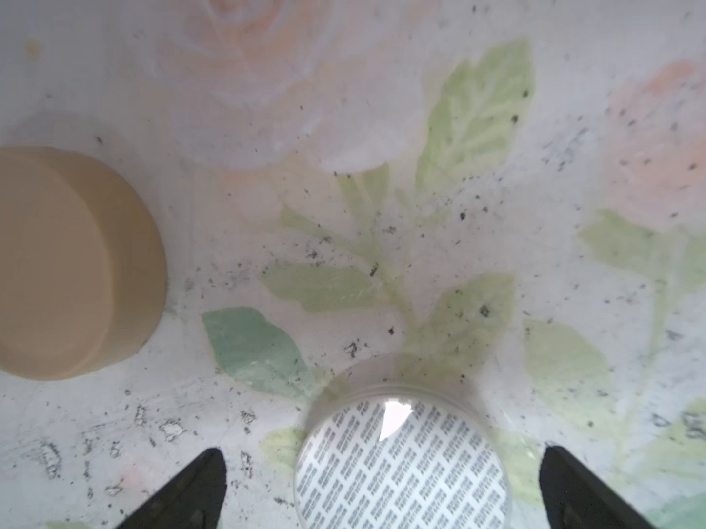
Pushing the silver-white patterned lid @ (x=400, y=486) over toward the loose tan lid @ (x=45, y=264): right or left, camera view?
Answer: Left
To crop this photo so the silver-white patterned lid @ (x=400, y=486) is cut out but the loose tan lid @ (x=45, y=264) stays in, which side should be trimmed: left or right?
Answer: Right
